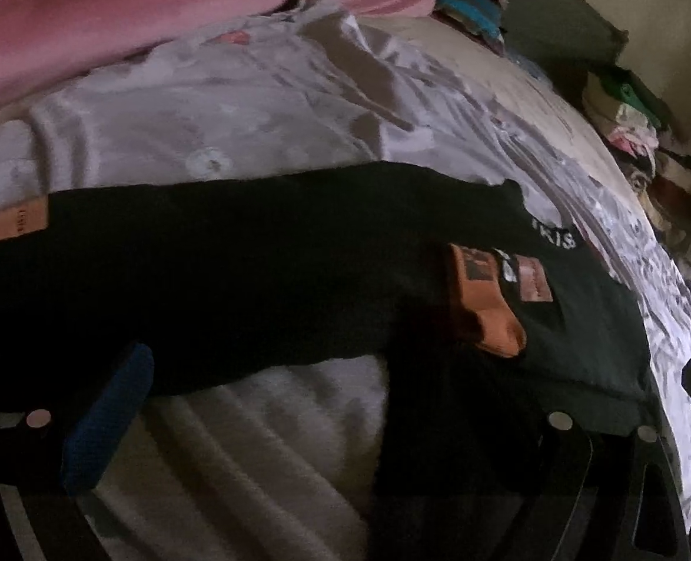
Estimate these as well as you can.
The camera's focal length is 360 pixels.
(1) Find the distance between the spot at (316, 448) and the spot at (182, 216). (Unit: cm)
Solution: 14.4 cm
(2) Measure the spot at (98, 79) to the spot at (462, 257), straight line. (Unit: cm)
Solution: 33.0 cm
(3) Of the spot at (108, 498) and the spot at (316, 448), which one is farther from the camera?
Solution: The spot at (316, 448)
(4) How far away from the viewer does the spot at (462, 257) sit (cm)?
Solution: 25.9 cm
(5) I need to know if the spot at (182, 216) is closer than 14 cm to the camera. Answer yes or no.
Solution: No
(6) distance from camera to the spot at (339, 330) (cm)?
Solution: 18.3 cm
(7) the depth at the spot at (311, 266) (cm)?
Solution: 20.1 cm
